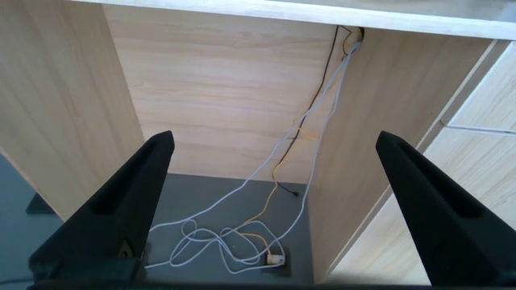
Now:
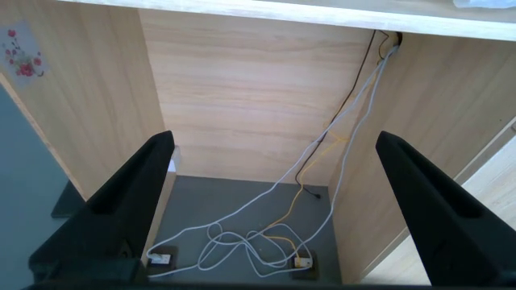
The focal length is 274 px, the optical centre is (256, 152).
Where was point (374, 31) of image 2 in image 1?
[337, 27]
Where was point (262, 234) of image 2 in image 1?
[236, 230]
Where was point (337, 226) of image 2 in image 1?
[311, 224]
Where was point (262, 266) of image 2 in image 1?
[234, 262]
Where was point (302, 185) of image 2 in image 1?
[277, 182]
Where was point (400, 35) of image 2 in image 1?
[362, 30]
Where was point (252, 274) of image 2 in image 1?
[224, 270]
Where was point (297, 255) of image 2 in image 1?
[268, 252]
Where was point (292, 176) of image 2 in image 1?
[267, 174]
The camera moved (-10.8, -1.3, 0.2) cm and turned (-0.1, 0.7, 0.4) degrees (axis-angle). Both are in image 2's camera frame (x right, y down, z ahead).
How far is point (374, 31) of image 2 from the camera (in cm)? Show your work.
In image 1: (337, 27)
Lens distortion: small
Corrected for the turn = (337, 27) rotated by (0.1, -0.7, -0.4) degrees = (333, 26)
Shift in x = 333 - 374 = -41 px
Pixels from centre = 333 - 256 = 77 px
Depth = (focal length × move right - pixels from centre × move ahead) / shift = (274 × (-10.8) - 77 × 0.2) / (-41) = (-2959.2 - 15.4) / (-41) = -2974.6 / (-41) = 72.6 cm
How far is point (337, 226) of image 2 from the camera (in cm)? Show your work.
In image 1: (311, 224)
Lens distortion: small
Corrected for the turn = (311, 224) rotated by (0.1, -0.7, -0.4) degrees = (308, 223)
Shift in x = 308 - 337 = -29 px
Pixels from centre = 308 - 256 = 52 px
Depth = (focal length × move right - pixels from centre × move ahead) / shift = (274 × (-10.8) - 52 × 0.2) / (-29) = (-2959.2 - 10.4) / (-29) = -2969.6 / (-29) = 102.4 cm
